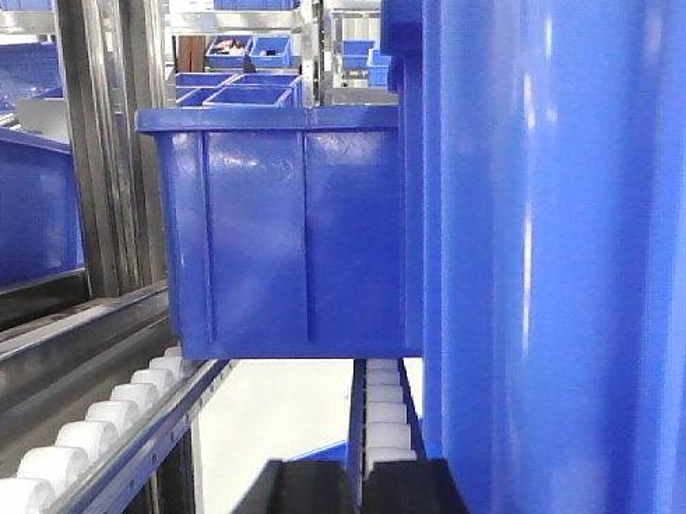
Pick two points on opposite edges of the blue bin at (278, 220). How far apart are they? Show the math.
Physical size ≈ 18.2 cm
Endpoints: (278, 109), (280, 356)
Apparent size = sqrt((280 - 278)^2 + (356 - 109)^2) = 247 px
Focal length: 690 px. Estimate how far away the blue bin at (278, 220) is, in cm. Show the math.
Distance = focal length * physical size / apparent size = 690 * 18.2 / 247 = 50.8 cm
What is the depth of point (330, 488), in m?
0.103
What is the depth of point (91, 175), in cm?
66.8
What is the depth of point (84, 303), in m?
0.791
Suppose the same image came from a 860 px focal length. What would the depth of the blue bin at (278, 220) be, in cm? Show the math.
Distance = focal length * physical size / apparent size = 860 * 18.2 / 247 = 63.4 cm
